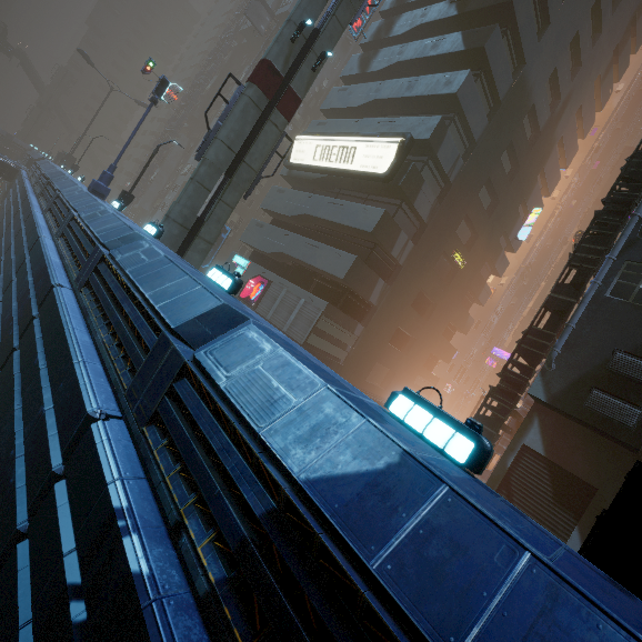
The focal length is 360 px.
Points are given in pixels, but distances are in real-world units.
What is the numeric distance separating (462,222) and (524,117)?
26.5 ft

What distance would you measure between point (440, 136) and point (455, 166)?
259cm

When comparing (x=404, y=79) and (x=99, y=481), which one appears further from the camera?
(x=404, y=79)

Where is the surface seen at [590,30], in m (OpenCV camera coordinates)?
(19.48, -21.00, 25.23)

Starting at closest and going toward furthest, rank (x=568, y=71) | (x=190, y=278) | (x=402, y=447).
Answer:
(x=402, y=447), (x=190, y=278), (x=568, y=71)

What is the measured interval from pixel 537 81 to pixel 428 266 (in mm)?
14375

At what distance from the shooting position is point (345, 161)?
22451 mm

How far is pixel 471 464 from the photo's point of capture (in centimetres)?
379

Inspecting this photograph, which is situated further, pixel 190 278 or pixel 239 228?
pixel 239 228

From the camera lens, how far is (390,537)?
2.68 metres

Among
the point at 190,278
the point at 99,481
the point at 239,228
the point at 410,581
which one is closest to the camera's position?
the point at 410,581

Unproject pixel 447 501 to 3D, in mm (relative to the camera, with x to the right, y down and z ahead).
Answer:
(998, 1425, 2817)

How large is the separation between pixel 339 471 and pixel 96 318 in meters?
6.82

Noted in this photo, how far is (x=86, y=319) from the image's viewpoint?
7.95m

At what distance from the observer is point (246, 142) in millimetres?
14252

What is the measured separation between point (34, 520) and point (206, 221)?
11.9 m

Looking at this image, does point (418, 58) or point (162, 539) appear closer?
point (162, 539)

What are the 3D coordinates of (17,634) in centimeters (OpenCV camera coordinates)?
(-340, 351, 406)

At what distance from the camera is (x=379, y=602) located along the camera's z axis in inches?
95.2

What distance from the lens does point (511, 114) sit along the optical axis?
76.1 ft

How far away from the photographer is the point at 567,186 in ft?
136

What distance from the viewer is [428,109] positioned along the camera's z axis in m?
21.7

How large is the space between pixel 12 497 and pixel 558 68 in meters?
35.1
